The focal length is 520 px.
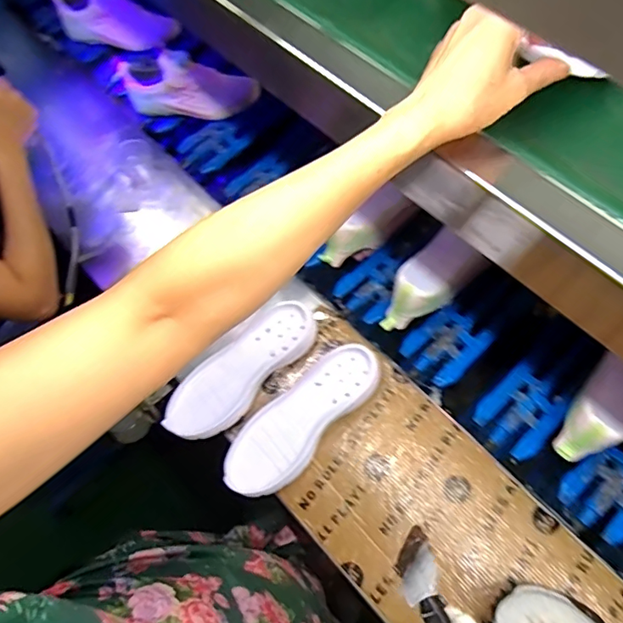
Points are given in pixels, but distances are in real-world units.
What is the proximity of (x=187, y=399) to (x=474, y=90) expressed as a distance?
0.510 m

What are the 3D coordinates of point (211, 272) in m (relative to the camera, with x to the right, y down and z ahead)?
(-0.066, -0.025, 0.342)

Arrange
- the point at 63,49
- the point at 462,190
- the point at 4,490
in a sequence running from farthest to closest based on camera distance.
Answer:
the point at 63,49 > the point at 462,190 > the point at 4,490

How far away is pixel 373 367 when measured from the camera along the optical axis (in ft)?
2.267

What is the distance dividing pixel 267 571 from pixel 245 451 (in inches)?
5.90

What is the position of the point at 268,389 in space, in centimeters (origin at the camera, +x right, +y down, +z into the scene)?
(-5.9, 10.7, 71.6)

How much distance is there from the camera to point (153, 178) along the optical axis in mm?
868

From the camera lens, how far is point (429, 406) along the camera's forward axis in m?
0.691

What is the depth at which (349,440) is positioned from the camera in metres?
0.682

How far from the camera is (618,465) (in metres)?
0.673

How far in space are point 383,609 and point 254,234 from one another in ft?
1.600

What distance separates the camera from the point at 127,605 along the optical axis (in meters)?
0.414

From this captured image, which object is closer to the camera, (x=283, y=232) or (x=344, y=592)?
(x=283, y=232)

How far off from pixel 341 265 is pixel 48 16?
0.857m

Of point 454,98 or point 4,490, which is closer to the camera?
point 4,490

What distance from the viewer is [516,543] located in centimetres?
61.8

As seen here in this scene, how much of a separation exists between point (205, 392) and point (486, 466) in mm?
373

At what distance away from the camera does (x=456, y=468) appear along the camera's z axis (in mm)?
658

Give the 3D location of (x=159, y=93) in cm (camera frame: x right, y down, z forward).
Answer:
(-26.1, -37.5, 89.6)

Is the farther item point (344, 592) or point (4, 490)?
point (344, 592)

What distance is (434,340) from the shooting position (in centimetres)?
76.1

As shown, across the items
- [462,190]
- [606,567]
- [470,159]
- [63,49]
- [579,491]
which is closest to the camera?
[470,159]

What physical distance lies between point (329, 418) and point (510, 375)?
0.271 meters
